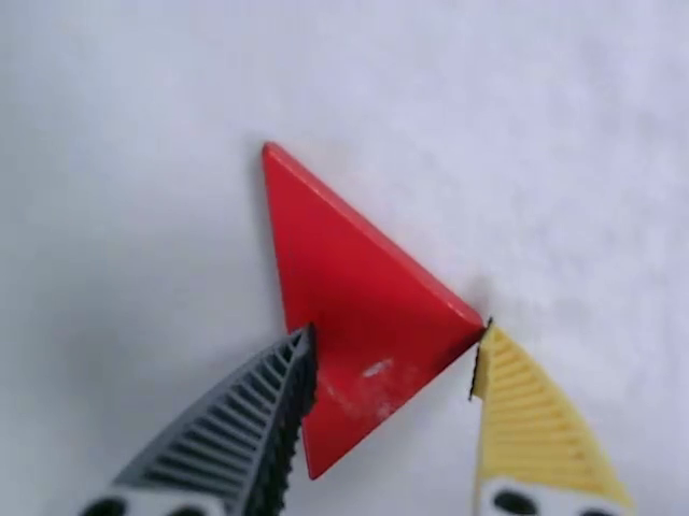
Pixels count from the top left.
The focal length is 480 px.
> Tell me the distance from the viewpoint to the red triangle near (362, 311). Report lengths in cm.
Close to 11.7 cm.
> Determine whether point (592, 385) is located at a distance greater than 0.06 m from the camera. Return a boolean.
true
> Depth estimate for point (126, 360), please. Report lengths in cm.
About 13.4 cm.
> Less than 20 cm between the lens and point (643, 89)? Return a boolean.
true
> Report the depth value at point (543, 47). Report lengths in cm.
9.9 cm from the camera.
